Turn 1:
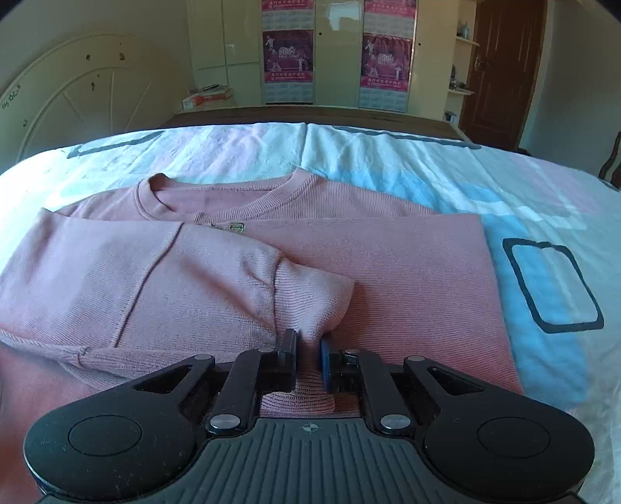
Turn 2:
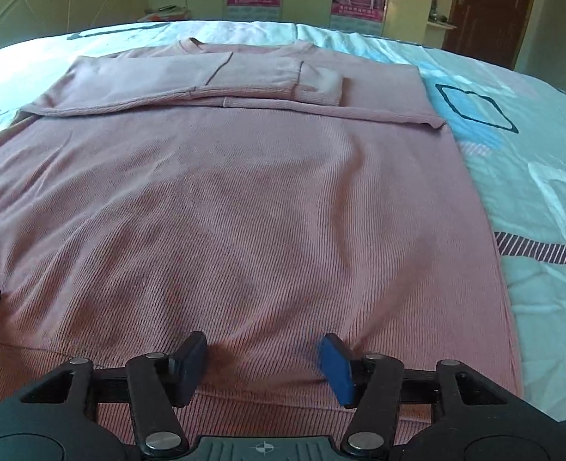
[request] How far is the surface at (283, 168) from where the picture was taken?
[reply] roughly 255 millimeters
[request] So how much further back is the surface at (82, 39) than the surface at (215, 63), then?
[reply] roughly 183 millimeters
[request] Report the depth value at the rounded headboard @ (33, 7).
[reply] roughly 939 millimeters
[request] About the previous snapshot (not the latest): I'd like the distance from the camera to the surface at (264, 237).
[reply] roughly 228 millimeters
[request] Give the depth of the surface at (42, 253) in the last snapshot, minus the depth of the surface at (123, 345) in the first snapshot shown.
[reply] 34 millimeters
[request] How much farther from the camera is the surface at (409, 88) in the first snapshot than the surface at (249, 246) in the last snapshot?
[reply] 1715 millimeters
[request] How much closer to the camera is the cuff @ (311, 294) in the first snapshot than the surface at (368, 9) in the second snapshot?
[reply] 1960 millimeters
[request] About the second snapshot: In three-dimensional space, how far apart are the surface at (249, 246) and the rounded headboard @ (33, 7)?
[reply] roughly 1599 millimeters
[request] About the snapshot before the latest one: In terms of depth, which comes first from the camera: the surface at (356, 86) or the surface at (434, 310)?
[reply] the surface at (434, 310)
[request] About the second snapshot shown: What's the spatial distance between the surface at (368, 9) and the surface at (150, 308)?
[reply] roughly 2691 millimeters
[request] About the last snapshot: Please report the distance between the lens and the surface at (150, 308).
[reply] roughly 163 millimeters
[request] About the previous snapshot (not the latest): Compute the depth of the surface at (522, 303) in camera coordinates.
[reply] roughly 184 millimeters
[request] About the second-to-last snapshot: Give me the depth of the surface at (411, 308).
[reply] roughly 180 millimeters
